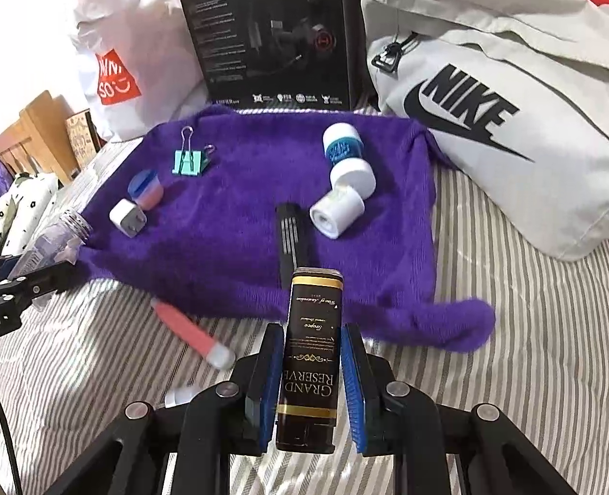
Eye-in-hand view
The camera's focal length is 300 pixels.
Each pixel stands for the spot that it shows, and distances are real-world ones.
(1) Measure the point at (x=442, y=384) to the point at (x=222, y=159), straight line.
Solution: The segment joining the point at (x=442, y=384) and the point at (x=222, y=159) has a length of 0.300 m.
(2) What's the camera depth reading for the point at (x=442, y=384)?
Solution: The range from the camera to the point at (x=442, y=384) is 0.154 m.
(3) Estimate depth: the point at (x=502, y=69).
Solution: The point at (x=502, y=69) lies at roughly 0.162 m from the camera.
(4) Which one is more in the foreground, the point at (x=420, y=96) or the point at (x=222, y=159)?
Solution: Of the point at (x=420, y=96) and the point at (x=222, y=159), the lower depth value goes to the point at (x=420, y=96).
(5) I'd like the distance from the camera to the point at (x=416, y=219).
Solution: The camera is separated from the point at (x=416, y=219) by 0.192 m.
(6) Say the depth of the point at (x=246, y=262).
Solution: The image puts the point at (x=246, y=262) at a depth of 0.225 m.
(7) Estimate the camera's range to the point at (x=214, y=324).
Solution: The depth at the point at (x=214, y=324) is 0.202 m.
